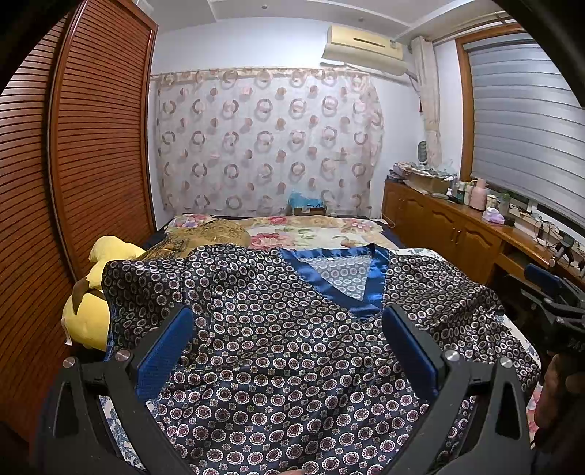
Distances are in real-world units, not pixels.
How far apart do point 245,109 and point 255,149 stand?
409 mm

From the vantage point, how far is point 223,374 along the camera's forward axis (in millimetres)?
205

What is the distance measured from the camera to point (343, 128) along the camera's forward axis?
6.373ft

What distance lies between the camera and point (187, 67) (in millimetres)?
1526

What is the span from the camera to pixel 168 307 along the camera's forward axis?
25.6cm

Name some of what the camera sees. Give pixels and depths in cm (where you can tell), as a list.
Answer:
- golden-brown cushion (208,234): 47.3 cm
- bright blue V-neck band (329,277)
- yellow plush toy (98,292): 41.8 cm
- slatted wooden wardrobe (91,146)

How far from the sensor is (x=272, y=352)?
0.810ft

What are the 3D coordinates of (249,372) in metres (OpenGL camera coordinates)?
(-0.040, -0.136, -0.215)

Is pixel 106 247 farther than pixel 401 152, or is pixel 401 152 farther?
pixel 401 152

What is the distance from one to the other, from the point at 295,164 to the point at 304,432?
215.9cm

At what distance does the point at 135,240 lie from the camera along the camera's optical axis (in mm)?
1038

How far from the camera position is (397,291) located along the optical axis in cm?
37.6

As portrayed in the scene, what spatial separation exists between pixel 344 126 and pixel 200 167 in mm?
1469

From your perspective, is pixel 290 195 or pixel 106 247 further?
pixel 290 195

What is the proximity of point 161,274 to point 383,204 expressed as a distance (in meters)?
2.433

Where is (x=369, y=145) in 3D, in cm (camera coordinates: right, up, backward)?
(84.3, 101.7, -201.6)

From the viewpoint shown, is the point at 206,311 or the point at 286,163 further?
the point at 286,163

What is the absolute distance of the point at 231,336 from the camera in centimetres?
27.5
